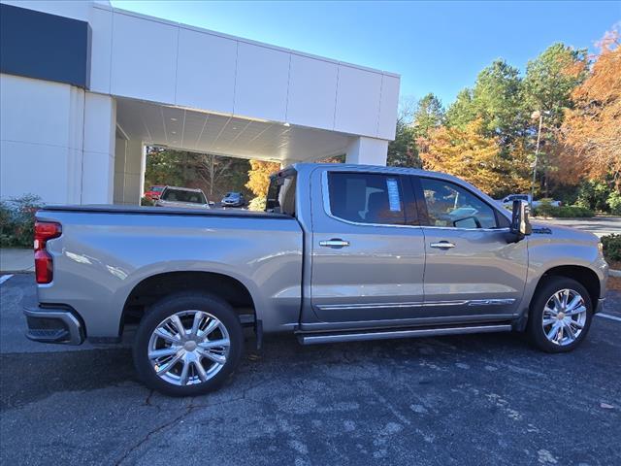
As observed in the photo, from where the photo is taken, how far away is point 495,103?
140ft

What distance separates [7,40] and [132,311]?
10215mm

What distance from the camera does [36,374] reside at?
11.7 feet

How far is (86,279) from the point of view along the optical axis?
2.96 meters

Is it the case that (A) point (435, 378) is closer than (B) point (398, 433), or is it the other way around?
(B) point (398, 433)

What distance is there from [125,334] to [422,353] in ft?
9.40

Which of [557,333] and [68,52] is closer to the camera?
[557,333]

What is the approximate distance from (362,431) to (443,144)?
106ft

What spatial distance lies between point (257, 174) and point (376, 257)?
100 ft

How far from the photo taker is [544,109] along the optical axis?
42219 mm

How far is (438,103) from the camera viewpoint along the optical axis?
63.0 metres

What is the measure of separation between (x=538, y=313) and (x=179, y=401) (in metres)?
3.59

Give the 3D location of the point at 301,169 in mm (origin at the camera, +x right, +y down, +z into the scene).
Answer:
(-86, -592, 3799)

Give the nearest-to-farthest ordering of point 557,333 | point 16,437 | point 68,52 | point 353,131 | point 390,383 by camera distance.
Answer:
point 16,437
point 390,383
point 557,333
point 68,52
point 353,131

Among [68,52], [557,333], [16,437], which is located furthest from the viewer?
[68,52]

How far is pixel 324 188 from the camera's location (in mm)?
3695

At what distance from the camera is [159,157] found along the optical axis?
51.4 metres

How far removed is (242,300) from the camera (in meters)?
3.57

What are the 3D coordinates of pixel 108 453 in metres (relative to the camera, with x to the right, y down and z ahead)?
(-1.25, 1.36, 2.51)

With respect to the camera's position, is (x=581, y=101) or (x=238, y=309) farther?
(x=581, y=101)

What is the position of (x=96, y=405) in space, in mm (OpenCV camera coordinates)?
(-1612, 1298, 3074)

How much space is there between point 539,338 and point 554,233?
1116 mm

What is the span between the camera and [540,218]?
3244 centimetres
